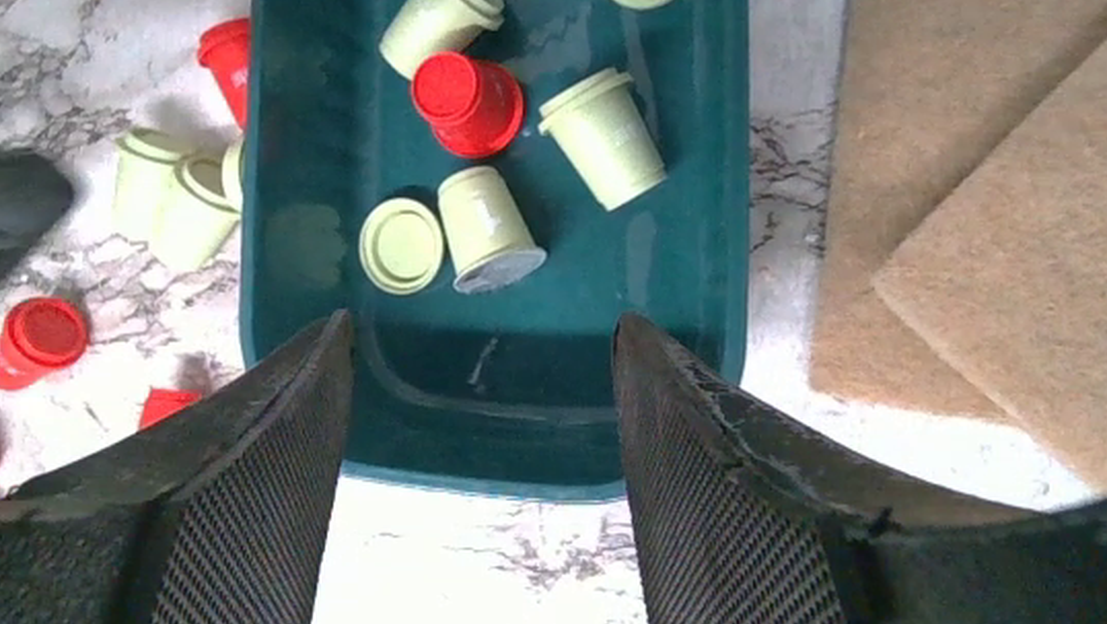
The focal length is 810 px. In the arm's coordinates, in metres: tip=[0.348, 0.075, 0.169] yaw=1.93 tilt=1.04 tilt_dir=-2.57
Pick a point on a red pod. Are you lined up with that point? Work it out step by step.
Red pod: pixel (470, 101)
Where the gripper would land, going straight down: (627, 341)
Gap right in the picture ~ -0.044 m
Gap up in the picture ~ 0.080 m
Picture right, in the arm's axes = (cos(yaw), sin(yaw)) = (cos(1.93), sin(1.93)) = (-0.352, 0.936)
Picture up, in the arm's axes = (-sin(yaw), cos(yaw)) = (-0.936, -0.352)
Move = gap right * picture right + gap up * picture up = -0.044 * (-0.352, 0.936) + 0.080 * (-0.936, -0.352) = (-0.059, -0.069) m
New position = tip + move = (0.348, 0.075) + (-0.059, -0.069) = (0.289, 0.006) m
Distance to move = sqrt((-0.059)**2 + (-0.069)**2) = 0.091 m
Lined up (within 0.02 m)? 0.091 >= 0.02, so no
